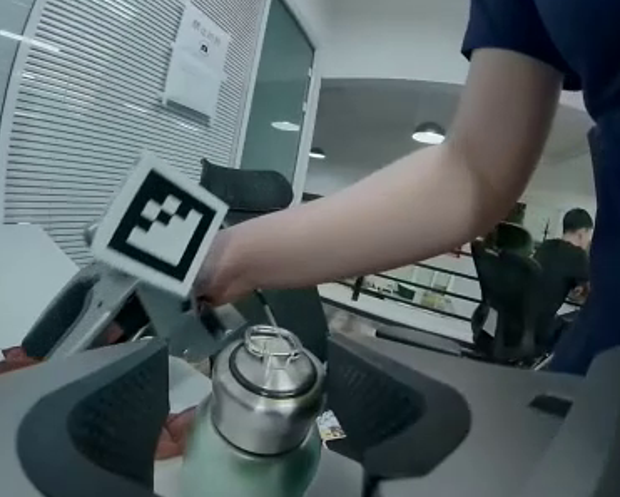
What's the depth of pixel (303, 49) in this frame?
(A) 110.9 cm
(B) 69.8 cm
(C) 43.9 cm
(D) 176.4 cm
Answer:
(D)
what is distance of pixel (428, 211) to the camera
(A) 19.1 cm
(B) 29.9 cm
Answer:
(A)
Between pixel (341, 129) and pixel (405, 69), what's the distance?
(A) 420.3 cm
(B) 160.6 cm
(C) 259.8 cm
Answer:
(B)
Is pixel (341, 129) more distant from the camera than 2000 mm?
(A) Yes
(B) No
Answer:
(A)
